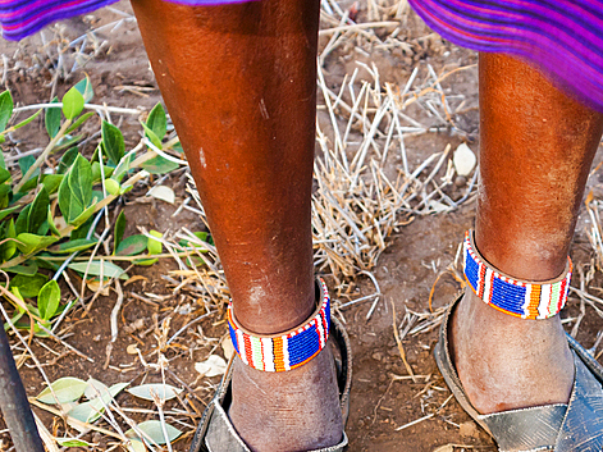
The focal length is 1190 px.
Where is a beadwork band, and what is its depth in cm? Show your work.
Pixel: (514, 287)
Endpoints: (464, 268), (561, 305)
Apparent size = sqrt((561 - 464)^2 + (305 - 268)^2) = 104 px
Actual size: about 6.7 cm
Depth = focal length * actual size / apparent size = 1190 * 6.7 / 104 = 76.7 cm
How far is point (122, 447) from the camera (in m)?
0.834
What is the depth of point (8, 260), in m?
0.884
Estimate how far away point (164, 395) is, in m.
0.848
